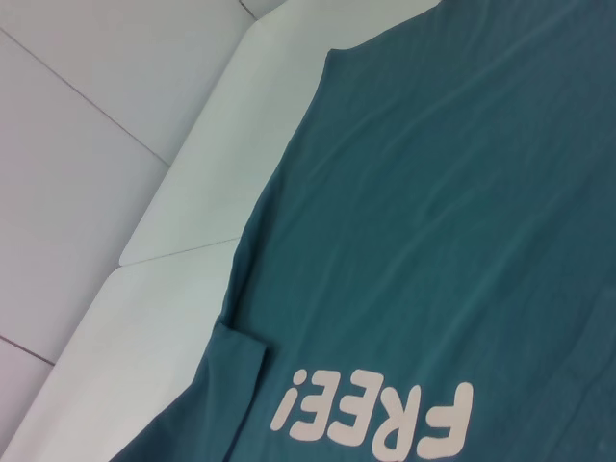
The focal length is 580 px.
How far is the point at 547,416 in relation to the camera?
313 millimetres

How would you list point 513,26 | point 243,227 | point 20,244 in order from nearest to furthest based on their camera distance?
point 513,26 < point 243,227 < point 20,244

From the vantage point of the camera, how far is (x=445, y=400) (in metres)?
0.364

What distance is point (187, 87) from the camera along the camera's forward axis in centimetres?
111.0

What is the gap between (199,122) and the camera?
108.6cm

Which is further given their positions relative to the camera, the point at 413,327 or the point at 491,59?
the point at 491,59

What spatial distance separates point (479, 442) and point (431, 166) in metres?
0.255

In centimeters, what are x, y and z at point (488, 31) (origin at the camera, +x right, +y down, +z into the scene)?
(17.3, -20.0, 58.3)

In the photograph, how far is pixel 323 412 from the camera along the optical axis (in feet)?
1.411

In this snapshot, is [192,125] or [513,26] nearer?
[513,26]

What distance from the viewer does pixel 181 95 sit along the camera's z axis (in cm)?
109.9

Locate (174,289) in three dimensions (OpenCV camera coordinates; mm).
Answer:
(-177, 71, 741)

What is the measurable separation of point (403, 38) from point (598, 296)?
1.505 ft

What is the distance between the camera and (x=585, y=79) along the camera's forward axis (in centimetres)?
44.5

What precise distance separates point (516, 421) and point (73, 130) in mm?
846

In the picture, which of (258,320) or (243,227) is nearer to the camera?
(258,320)

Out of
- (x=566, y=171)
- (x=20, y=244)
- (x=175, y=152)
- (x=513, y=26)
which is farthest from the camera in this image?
(x=175, y=152)

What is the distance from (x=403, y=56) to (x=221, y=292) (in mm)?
341

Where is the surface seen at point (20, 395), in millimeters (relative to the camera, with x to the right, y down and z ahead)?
(-426, 236, 856)

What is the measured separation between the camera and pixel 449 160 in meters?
0.501

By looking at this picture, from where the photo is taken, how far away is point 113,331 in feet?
2.611

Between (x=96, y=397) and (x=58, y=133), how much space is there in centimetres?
44.4

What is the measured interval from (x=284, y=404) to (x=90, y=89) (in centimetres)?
72.5
